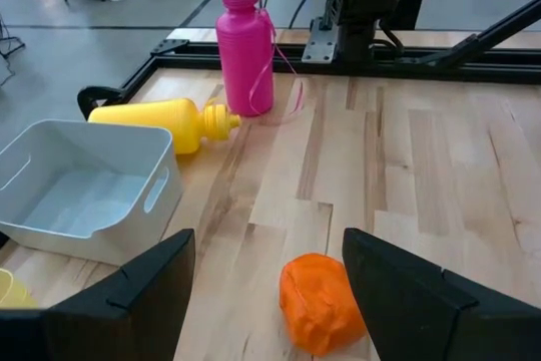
The grey bin @ x=76, y=191 is the target; the vertical direction the yellow bottle @ x=174, y=115 needs to travel in the image is down.
the way the yellow bottle @ x=174, y=115 has to move sideways to be horizontally centred in the shot: right.
Taking the grey bin @ x=76, y=191 as reference, the pink bottle @ x=243, y=25 appears on the right side in the photo.
Considering only the image's vertical axis, the way the grey bin @ x=76, y=191 lies from the pink bottle @ x=243, y=25 is down.
